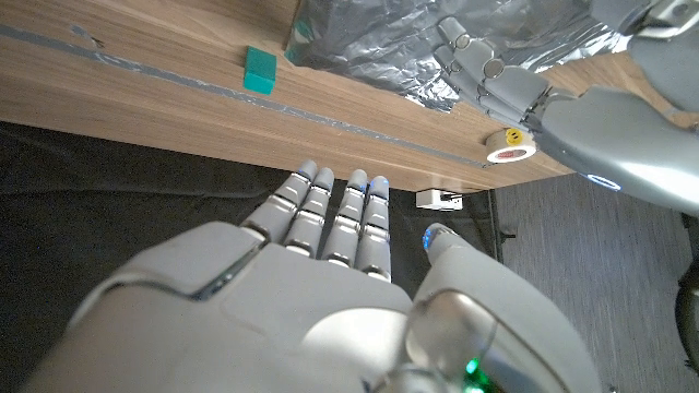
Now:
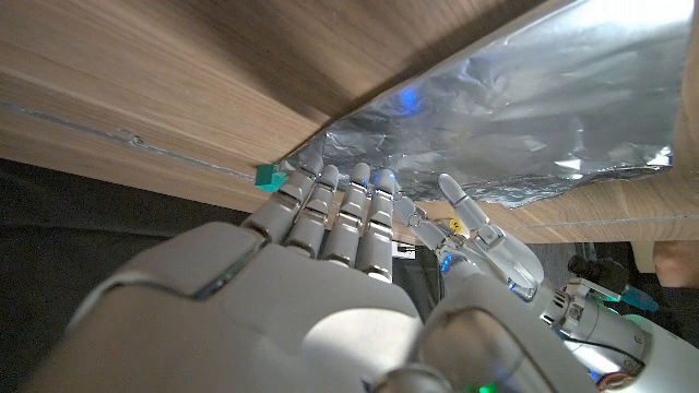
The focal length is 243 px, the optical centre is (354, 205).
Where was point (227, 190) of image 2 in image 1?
[234, 130]
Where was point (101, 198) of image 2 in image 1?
[121, 158]
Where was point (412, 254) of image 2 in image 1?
[458, 203]
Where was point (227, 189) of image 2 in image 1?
[233, 127]
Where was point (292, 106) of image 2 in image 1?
out of view
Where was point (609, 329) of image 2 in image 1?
out of view
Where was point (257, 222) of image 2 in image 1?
on the gripper
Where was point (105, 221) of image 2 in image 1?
[128, 181]
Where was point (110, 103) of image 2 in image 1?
out of view
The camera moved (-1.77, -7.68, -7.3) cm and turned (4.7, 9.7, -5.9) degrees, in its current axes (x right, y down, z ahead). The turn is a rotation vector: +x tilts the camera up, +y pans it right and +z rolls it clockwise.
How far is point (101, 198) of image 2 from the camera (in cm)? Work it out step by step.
Match in image 1: (121, 158)
Lens distortion: small
With the camera's turn undone = (121, 158) rotated by (-4.7, -9.7, 5.9) degrees = (39, 141)
Parallax in x = 39 - 101 = -62 px
Pixels from centre = 39 - 354 = -315 px
Depth = (focal length * move right - pixels from centre * move ahead) / parallax = (243 * (-1.77) - (-315) * (-7.3)) / (-62) = (-430.11 - 2299.5) / (-62) = -2729.61 / (-62) = 44.0 cm
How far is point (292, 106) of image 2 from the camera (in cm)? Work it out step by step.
Match in image 1: out of view, so can't triangulate
Depth by eye ~ 18.9 cm
